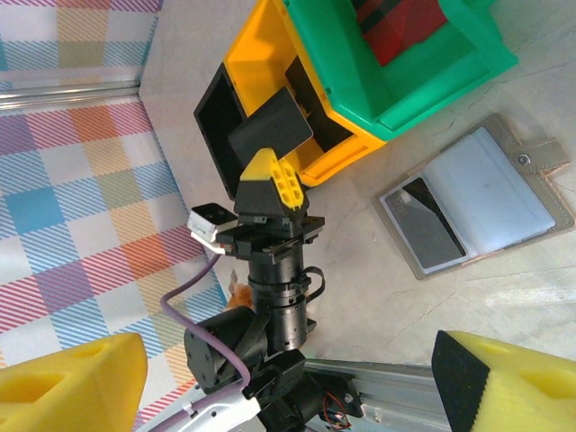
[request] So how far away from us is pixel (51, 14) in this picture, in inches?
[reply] 24.4
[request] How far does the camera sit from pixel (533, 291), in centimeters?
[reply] 29.9
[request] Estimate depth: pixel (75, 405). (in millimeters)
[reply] 64
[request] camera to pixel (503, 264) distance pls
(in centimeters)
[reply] 31.2
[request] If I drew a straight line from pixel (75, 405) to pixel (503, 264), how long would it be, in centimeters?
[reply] 34.1
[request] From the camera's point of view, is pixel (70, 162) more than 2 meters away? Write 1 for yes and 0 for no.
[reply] 0
